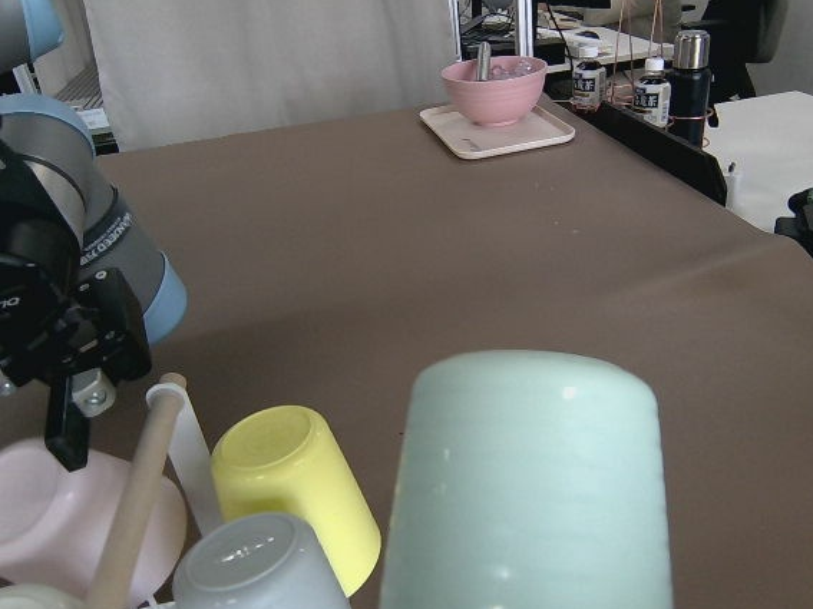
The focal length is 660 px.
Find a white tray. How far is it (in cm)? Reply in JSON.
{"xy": [539, 129], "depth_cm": 119.0}
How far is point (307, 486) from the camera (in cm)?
30.6
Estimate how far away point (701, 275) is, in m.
0.72
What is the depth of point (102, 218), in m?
0.41
